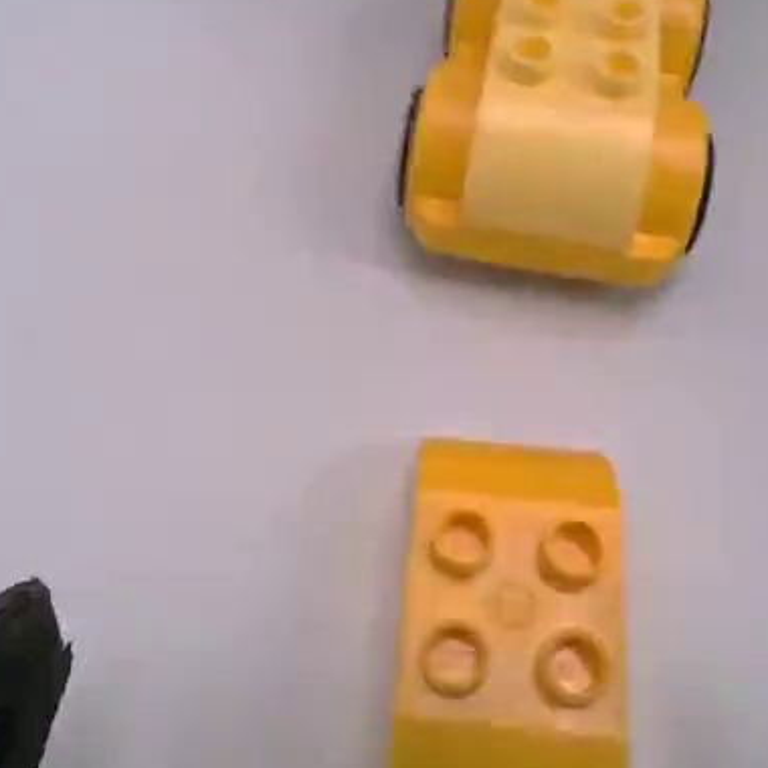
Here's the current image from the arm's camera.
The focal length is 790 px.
I need to move sideways to line up with the loose yellow block at (516, 641), and the move is 10 millimetres to the right.
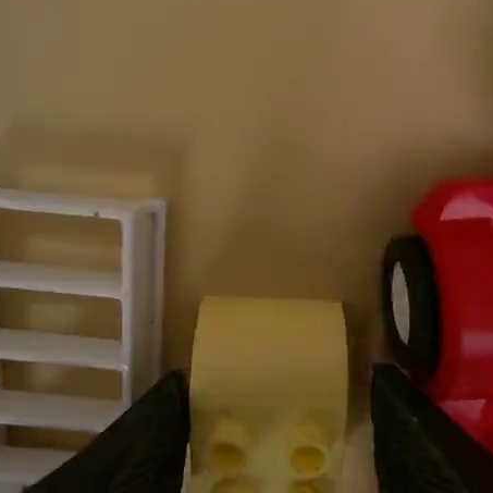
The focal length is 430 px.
I need to move sideways to line up with the rounded yellow block at (268, 346), and the move is 3 millimetres to the left.
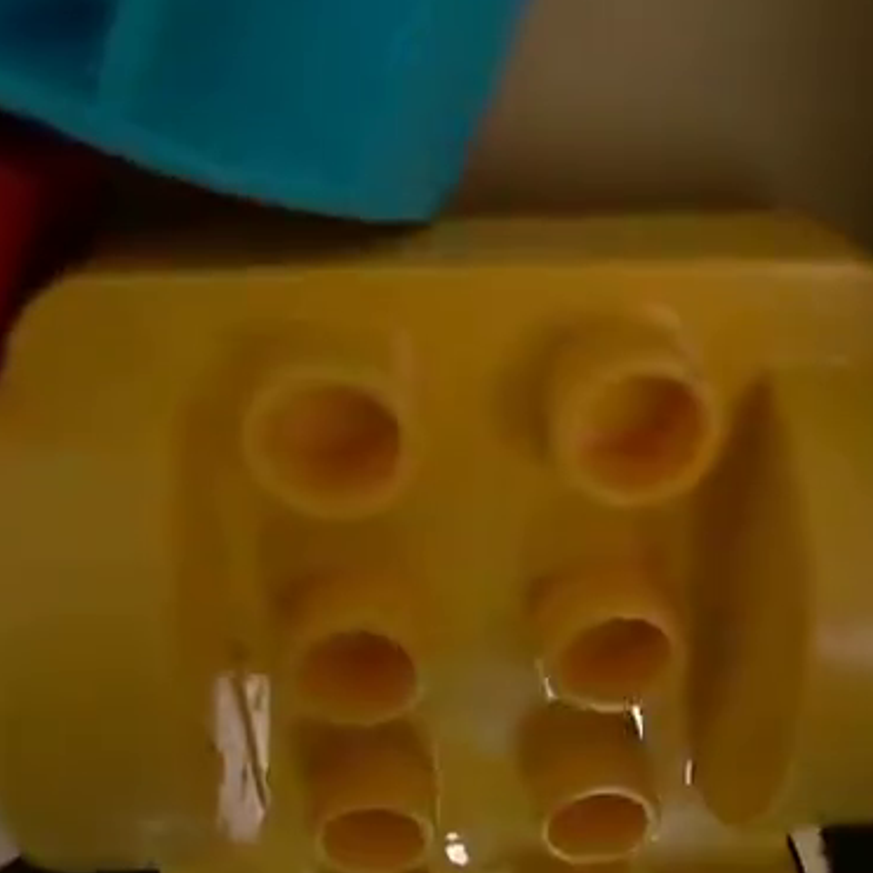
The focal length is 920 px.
I need to move sideways to line up with the teal block at (335, 45), and the move is 8 millimetres to the left.
